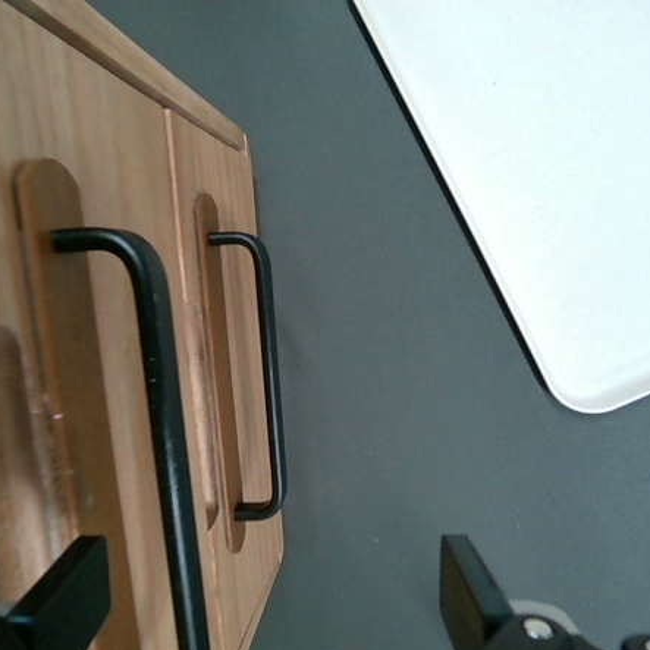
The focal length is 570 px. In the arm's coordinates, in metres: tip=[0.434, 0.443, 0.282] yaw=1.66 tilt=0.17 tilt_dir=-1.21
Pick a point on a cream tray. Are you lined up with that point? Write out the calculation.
Cream tray: at (592, 190)
Going straight down, the gripper lands at: (353, 354)
Offset right in the image ≈ 0.168 m
Offset up in the image ≈ 0.119 m
Image right, in the arm's axes = (cos(yaw), sin(yaw)) = (cos(1.66), sin(1.66)) = (-0.089, 0.996)
Image up, in the arm's axes = (-sin(yaw), cos(yaw)) = (-0.996, -0.089)
Move = offset right × image right + offset up × image up = 0.168 × (-0.089, 0.996) + 0.119 × (-0.996, -0.089) = (-0.133, 0.157) m
Target = tip + move = (0.434, 0.443) + (-0.133, 0.157) = (0.301, 0.600) m
Length of the move = √((-0.133)² + 0.157²) = 0.206 m
Lined up (within 0.02 m)? 0.206 ≥ 0.02, so no
